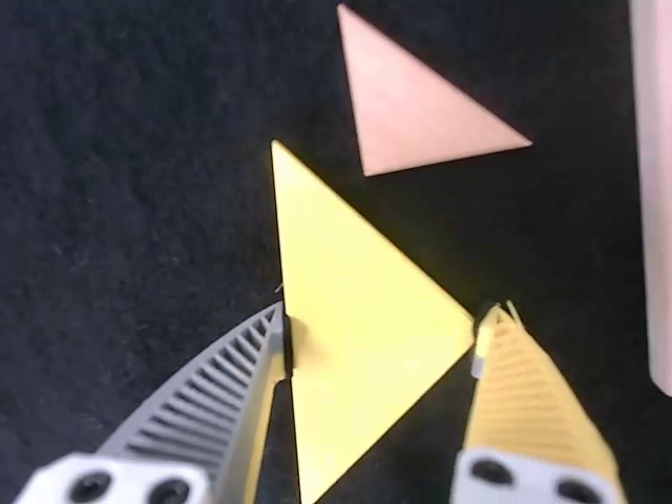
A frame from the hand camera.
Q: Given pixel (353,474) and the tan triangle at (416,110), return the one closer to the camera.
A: tan triangle at (416,110)
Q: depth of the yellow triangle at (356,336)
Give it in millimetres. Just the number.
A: 111
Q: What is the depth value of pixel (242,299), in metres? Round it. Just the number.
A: 0.12
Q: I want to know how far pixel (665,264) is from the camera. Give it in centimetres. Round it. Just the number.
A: 11
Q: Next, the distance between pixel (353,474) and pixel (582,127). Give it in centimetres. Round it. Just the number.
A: 10
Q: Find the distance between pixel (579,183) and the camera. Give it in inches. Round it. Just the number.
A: 4
